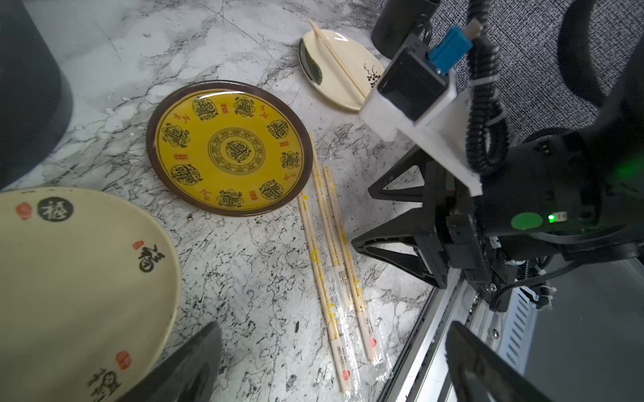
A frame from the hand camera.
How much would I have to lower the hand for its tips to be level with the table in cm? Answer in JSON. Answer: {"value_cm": 11.0}
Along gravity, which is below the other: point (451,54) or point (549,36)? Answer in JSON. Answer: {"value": "point (549,36)"}
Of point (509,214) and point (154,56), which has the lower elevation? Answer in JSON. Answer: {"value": "point (154,56)"}
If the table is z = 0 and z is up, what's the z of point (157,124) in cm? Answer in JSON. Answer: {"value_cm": 1.6}
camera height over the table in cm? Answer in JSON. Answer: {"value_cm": 21.0}
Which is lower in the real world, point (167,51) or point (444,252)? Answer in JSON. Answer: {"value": "point (167,51)"}
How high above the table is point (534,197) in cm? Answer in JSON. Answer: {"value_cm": 14.5}
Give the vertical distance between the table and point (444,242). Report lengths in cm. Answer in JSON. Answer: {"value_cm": 10.2}
